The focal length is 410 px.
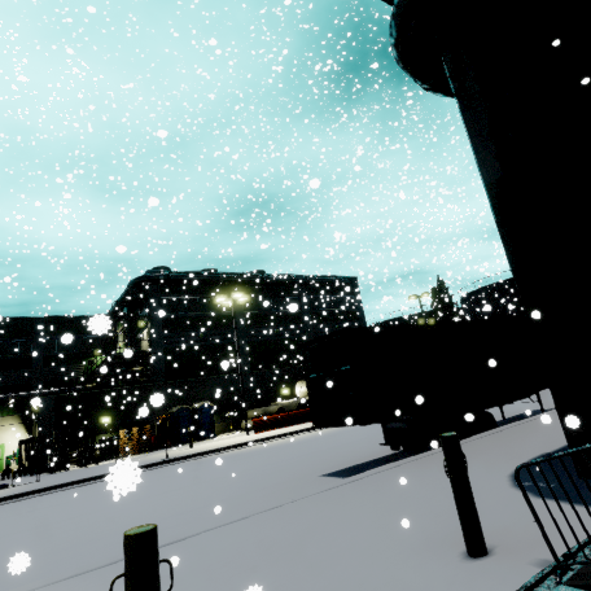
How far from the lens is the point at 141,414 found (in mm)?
3281

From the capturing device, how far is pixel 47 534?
1060 cm

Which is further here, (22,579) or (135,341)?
(135,341)

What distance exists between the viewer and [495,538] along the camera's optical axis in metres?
4.65

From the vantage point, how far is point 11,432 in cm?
4294

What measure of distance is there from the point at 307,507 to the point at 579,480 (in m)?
4.29

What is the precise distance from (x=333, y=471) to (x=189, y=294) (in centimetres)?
2995

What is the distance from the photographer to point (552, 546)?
3.85 meters

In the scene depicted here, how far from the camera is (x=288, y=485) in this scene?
11179 millimetres

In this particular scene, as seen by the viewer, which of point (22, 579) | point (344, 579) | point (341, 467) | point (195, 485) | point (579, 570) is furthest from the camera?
point (195, 485)

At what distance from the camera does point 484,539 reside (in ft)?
14.3

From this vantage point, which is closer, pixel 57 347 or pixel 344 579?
pixel 344 579

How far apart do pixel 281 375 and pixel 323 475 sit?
3071cm

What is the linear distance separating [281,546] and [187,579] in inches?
48.7

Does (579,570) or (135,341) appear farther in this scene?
(135,341)

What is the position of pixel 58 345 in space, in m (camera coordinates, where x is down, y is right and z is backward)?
(5.40, -25.95, -47.15)

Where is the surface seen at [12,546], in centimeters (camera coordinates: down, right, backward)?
(566, -639, -1006)

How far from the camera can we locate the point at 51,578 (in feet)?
20.1

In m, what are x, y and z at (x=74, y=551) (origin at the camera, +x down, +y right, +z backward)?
(4.95, -4.27, -8.58)

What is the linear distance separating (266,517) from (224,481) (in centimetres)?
682

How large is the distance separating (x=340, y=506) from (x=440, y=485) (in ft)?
5.80

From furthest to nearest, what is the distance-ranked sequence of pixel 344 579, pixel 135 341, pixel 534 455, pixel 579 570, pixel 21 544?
pixel 135 341 → pixel 21 544 → pixel 534 455 → pixel 344 579 → pixel 579 570

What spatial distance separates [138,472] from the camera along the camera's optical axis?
2309mm
